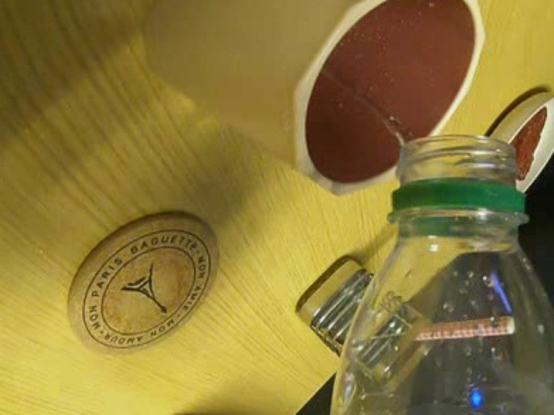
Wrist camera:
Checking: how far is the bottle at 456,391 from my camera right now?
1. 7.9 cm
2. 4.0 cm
1.
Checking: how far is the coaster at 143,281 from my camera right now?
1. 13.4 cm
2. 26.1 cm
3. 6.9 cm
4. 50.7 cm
2.
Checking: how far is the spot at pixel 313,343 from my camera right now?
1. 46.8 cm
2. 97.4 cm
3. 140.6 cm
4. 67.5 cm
1.
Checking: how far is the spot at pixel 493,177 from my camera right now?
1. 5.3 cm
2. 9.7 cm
2.
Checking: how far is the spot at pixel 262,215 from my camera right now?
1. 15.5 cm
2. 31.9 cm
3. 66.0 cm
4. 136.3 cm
2.
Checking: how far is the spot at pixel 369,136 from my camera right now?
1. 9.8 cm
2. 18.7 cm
2.
